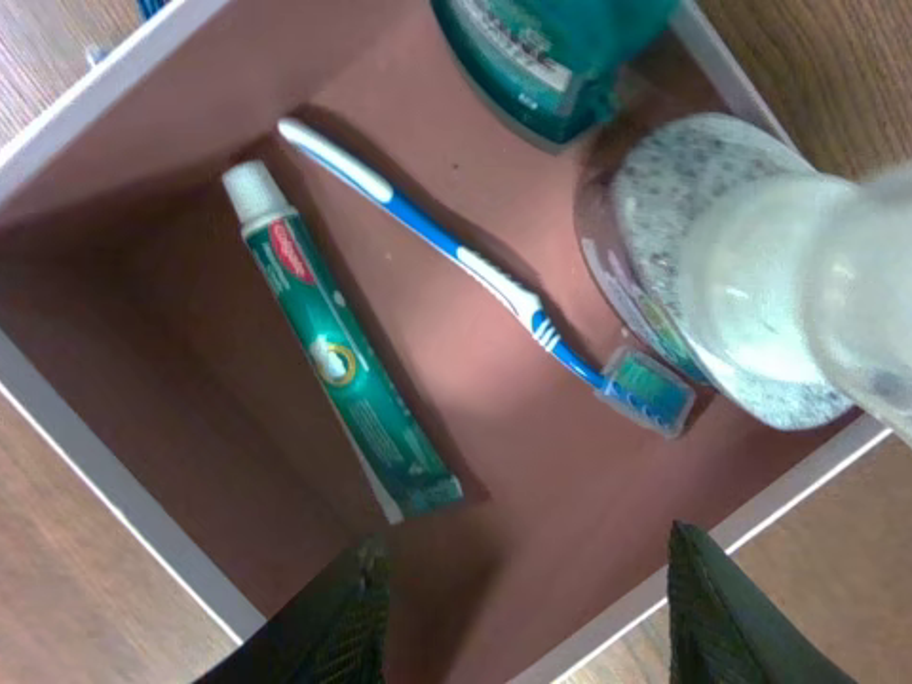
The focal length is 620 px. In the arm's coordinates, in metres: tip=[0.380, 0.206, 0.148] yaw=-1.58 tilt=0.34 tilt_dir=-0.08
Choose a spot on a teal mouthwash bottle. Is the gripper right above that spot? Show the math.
Teal mouthwash bottle: at (531, 46)
Spot straight below the gripper: (497, 391)
Error right in the picture: about 0.007 m
Error up in the picture: about 0.097 m
Picture right, in the arm's axes = (cos(yaw), sin(yaw)) = (cos(-1.58), sin(-1.58)) = (-0.009, -1.000)
Picture up, in the arm's axes = (-sin(yaw), cos(yaw)) = (1.000, -0.009)
Move = error right * picture right + error up * picture up = 0.007 * (-0.009, -1.000) + 0.097 * (1.000, -0.009) = (0.097, -0.008) m
New position = tip + move = (0.380, 0.206) + (0.097, -0.008) = (0.477, 0.198) m
Length of the move = sqrt(0.097^2 + (-0.008)^2) = 0.097 m
Lined up (within 0.02 m)? 0.097 >= 0.02, so no
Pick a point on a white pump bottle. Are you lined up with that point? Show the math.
White pump bottle: at (760, 285)
Spot straight below the gripper: (497, 391)
Error right in the picture: about 0.048 m
Error up in the picture: about 0.043 m
Picture right, in the arm's axes = (cos(yaw), sin(yaw)) = (cos(-1.58), sin(-1.58)) = (-0.009, -1.000)
Picture up, in the arm's axes = (-sin(yaw), cos(yaw)) = (1.000, -0.009)
Move = error right * picture right + error up * picture up = 0.048 * (-0.009, -1.000) + 0.043 * (1.000, -0.009) = (0.043, -0.048) m
New position = tip + move = (0.380, 0.206) + (0.043, -0.048) = (0.423, 0.158) m
Length of the move = sqrt(0.043^2 + (-0.048)^2) = 0.064 m
Lined up (within 0.02 m)? 0.064 >= 0.02, so no
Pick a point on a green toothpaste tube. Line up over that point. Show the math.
Green toothpaste tube: at (339, 358)
Spot straight below the gripper: (497, 391)
Error right in the picture: about -0.059 m
Error up in the picture: about 0.015 m
Picture right, in the arm's axes = (cos(yaw), sin(yaw)) = (cos(-1.58), sin(-1.58)) = (-0.009, -1.000)
Picture up, in the arm's axes = (-sin(yaw), cos(yaw)) = (1.000, -0.009)
Move = error right * picture right + error up * picture up = -0.059 * (-0.009, -1.000) + 0.015 * (1.000, -0.009) = (0.016, 0.059) m
New position = tip + move = (0.380, 0.206) + (0.016, 0.059) = (0.396, 0.265) m
Length of the move = sqrt(0.016^2 + 0.059^2) = 0.061 m
Lined up already (within 0.02 m)? 0.061 >= 0.02, so no
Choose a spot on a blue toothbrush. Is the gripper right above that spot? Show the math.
Blue toothbrush: at (449, 246)
Spot straight below the gripper: (497, 391)
Error right in the picture: about -0.019 m
Error up in the picture: about 0.057 m
Picture right, in the arm's axes = (cos(yaw), sin(yaw)) = (cos(-1.58), sin(-1.58)) = (-0.009, -1.000)
Picture up, in the arm's axes = (-sin(yaw), cos(yaw)) = (1.000, -0.009)
Move = error right * picture right + error up * picture up = -0.019 * (-0.009, -1.000) + 0.057 * (1.000, -0.009) = (0.057, 0.018) m
New position = tip + move = (0.380, 0.206) + (0.057, 0.018) = (0.437, 0.224) m
Length of the move = sqrt(0.057^2 + 0.018^2) = 0.060 m
Lined up (within 0.02 m)? 0.060 >= 0.02, so no
